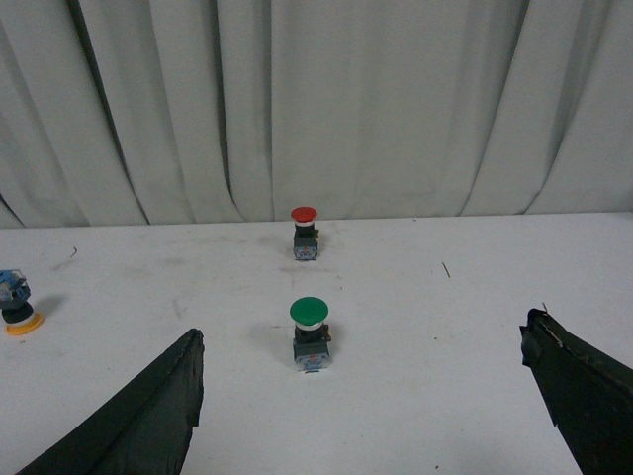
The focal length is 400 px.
Could you estimate how far the green button is from the fingertips of the gripper? From the fingertips, the distance to the green button comes to 0.298 m.
